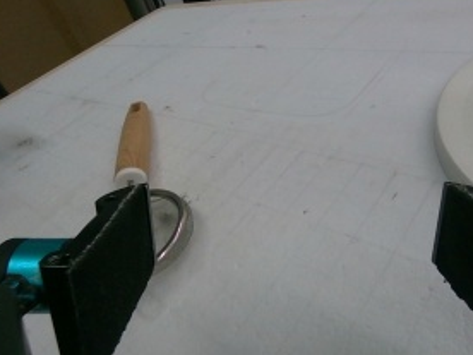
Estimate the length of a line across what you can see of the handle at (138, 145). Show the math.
Real span ≈ 2.1 cm
Endpoints: (120, 143), (150, 147)
Apparent span = √((150 − 120)² + (147 − 143)²) = 30 px
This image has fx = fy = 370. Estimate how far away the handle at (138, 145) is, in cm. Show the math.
Depth = focal length × real span ÷ apparent span = 370 × 2.1 ÷ 30 = 25.9 cm
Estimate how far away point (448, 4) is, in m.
0.33
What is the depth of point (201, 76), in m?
0.36
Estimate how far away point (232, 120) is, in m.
0.28
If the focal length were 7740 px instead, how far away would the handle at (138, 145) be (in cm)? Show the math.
Depth = focal length × real span ÷ apparent span = 7740 × 2.1 ÷ 30 = 541.8 cm
